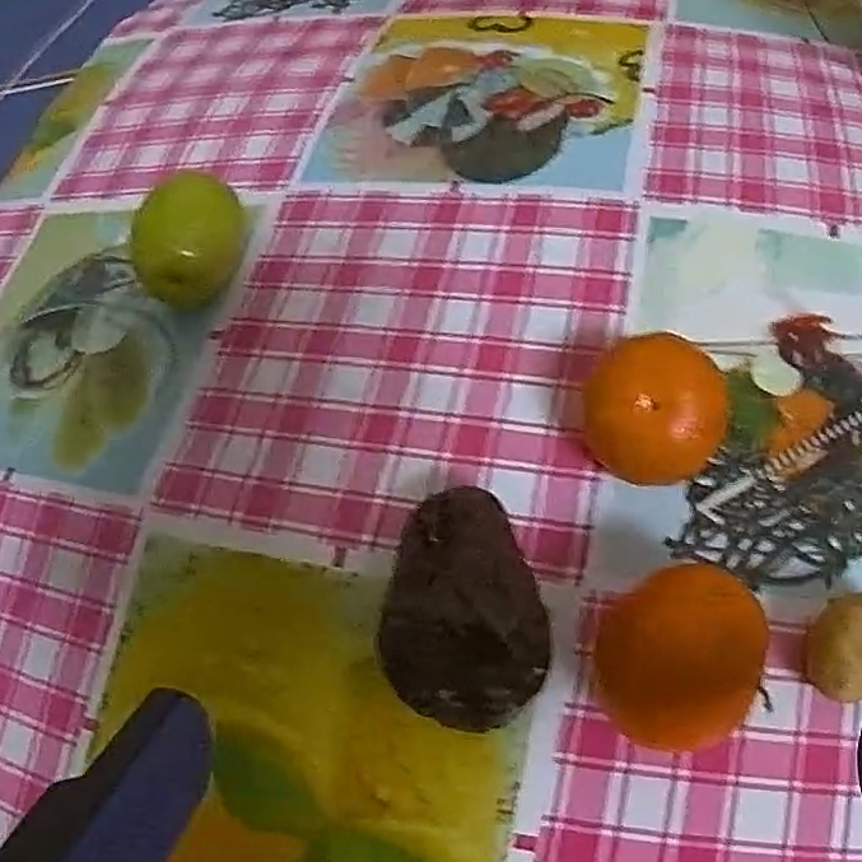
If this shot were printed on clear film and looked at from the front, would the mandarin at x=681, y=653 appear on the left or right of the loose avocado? right
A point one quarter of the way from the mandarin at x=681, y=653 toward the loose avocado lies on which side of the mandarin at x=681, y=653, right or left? left
